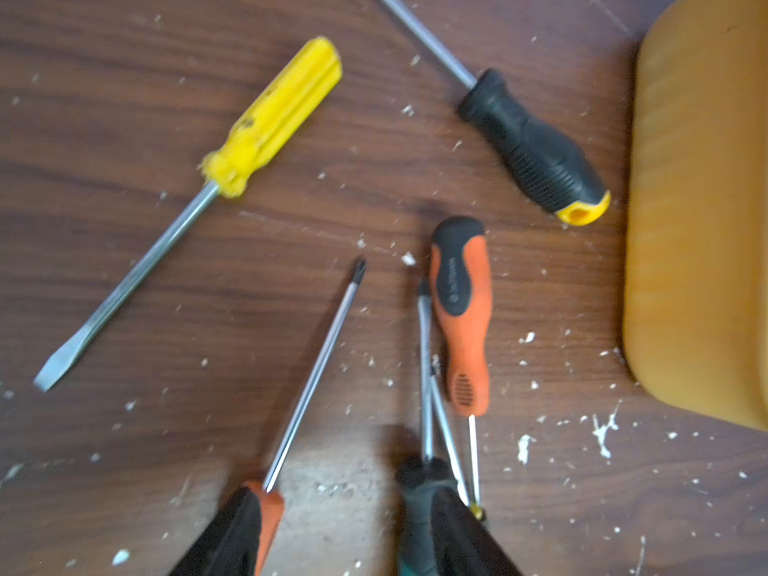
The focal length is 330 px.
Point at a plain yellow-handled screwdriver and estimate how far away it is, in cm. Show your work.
Location: (309, 76)
Edge pixels: (40, 388), (334, 46)
Size in pixels = √((334 − 40)² + (388 − 46)²) = 451 px
Real size ≈ 16.2 cm
Distance from the camera = focal length × real size ÷ size in pixels = 330 × 16.2 ÷ 451 = 11.9 cm
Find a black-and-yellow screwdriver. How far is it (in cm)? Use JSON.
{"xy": [552, 171], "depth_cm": 15.9}
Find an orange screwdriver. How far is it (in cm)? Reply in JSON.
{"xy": [460, 271], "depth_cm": 14.2}
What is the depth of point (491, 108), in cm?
15.6
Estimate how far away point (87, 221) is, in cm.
12.2
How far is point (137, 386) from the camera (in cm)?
12.6
